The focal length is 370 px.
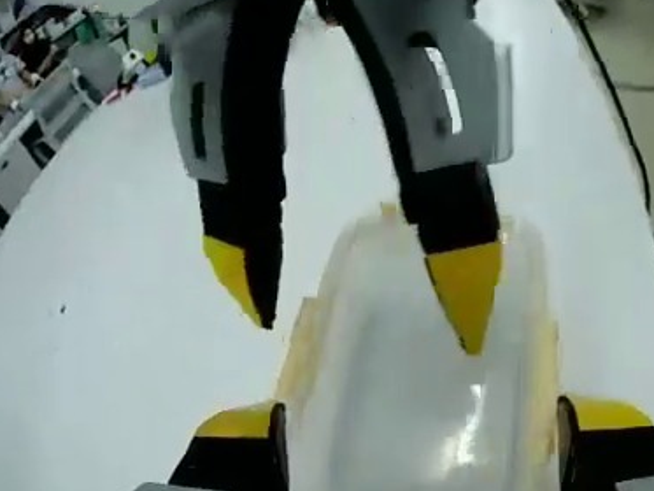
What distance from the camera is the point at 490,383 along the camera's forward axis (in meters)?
0.193

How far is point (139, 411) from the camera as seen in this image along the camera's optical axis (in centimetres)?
26.2

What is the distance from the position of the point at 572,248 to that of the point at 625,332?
7.4 cm

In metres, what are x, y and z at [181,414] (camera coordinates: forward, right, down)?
(0.249, -0.118, 0.126)

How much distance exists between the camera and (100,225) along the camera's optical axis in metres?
0.453

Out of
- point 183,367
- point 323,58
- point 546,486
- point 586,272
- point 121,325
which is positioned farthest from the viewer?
point 323,58

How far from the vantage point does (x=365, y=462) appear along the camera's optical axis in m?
0.191

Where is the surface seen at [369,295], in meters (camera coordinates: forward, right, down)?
(0.256, 0.029, 0.035)

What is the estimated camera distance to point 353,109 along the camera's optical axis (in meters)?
0.405

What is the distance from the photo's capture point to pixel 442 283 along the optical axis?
108 millimetres

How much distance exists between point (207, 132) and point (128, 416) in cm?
26.6

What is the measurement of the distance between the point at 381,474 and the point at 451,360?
0.082 metres

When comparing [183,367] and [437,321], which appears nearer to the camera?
[437,321]

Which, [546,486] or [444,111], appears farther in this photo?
[546,486]

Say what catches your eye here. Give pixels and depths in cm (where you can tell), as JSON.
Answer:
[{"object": "clear plastic container", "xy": [419, 467]}, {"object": "white table", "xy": [113, 318], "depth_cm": 33.5}, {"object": "black cable", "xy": [612, 90]}]

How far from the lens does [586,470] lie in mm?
56

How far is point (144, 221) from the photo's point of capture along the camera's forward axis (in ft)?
1.349

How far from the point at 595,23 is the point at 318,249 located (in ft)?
9.662
